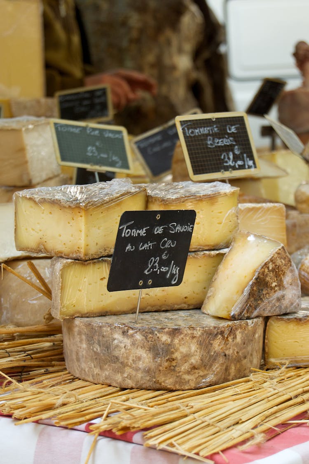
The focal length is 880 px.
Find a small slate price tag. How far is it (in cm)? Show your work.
Location: (151, 249)
Endpoints: (111, 290), (189, 210)
Size in the image = √((189 - 111)² + (290 - 210)²) = 112 px
Actual size ≈ 10.8 cm
Distance = focal length · actual size / size in the image = 880 · 10.8 / 112 = 84.9 cm
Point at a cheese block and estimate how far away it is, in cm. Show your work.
Location: (162, 349)
Endpoints: (63, 349), (261, 348)
Size in the image = √((261 - 63)² + (349 - 348)²) = 198 px
Actual size ≈ 18.9 cm
Distance = focal length · actual size / size in the image = 880 · 18.9 / 198 = 84.0 cm
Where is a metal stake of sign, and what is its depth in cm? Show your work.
Location: (138, 305)
Endpoints: (136, 323), (141, 288)
Size in the image = √((141 - 136)² + (323 - 288)²) = 35 px
Actual size ≈ 3.5 cm
Distance = focal length · actual size / size in the image = 880 · 3.5 / 35 = 88.0 cm
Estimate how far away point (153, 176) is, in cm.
127.9
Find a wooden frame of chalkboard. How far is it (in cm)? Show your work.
Location: (218, 145)
Endpoints: (176, 126), (258, 164)
Size in the image = √((258 - 176)² + (164 - 126)²) = 90 px
Actual size ≈ 10.8 cm
Distance = focal length · actual size / size in the image = 880 · 10.8 / 90 = 105.6 cm
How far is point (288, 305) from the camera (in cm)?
88.9
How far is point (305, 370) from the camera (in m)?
0.89
